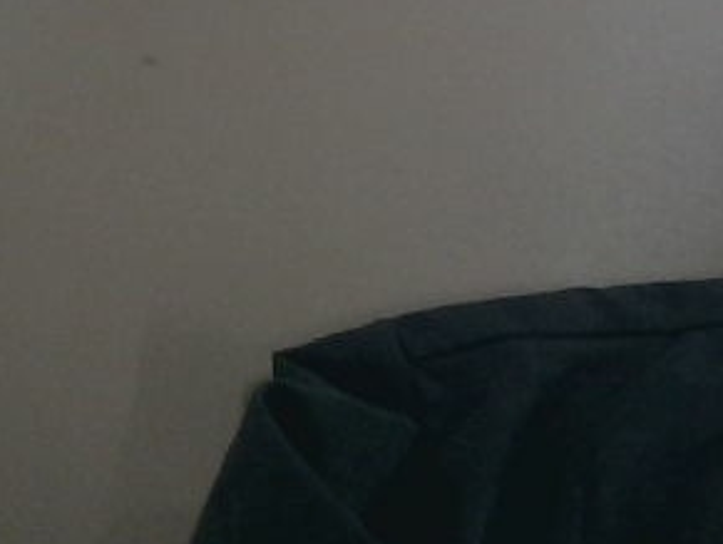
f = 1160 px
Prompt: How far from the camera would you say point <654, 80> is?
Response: Along the camera's viewing axis, point <654, 80> is 13 inches out.

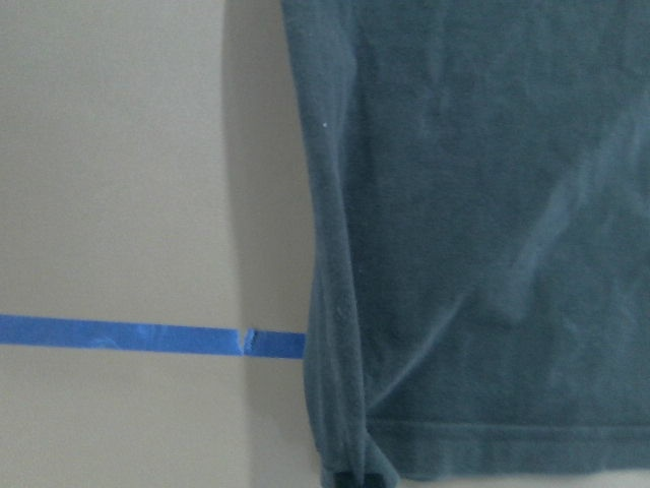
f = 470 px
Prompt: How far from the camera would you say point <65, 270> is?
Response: Along the camera's viewing axis, point <65, 270> is 7 inches out.

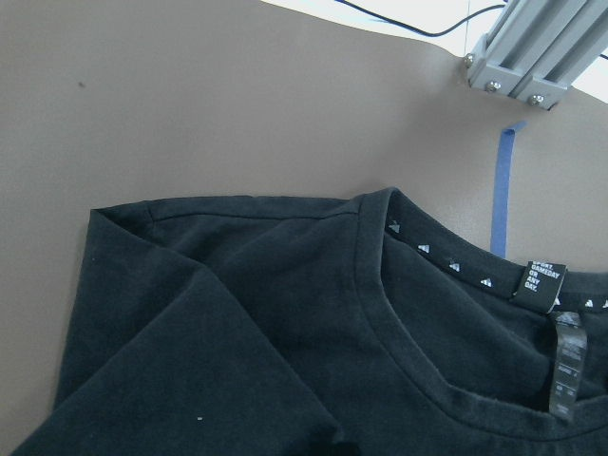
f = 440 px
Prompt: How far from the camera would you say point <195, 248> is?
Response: Along the camera's viewing axis, point <195, 248> is 9 inches out.

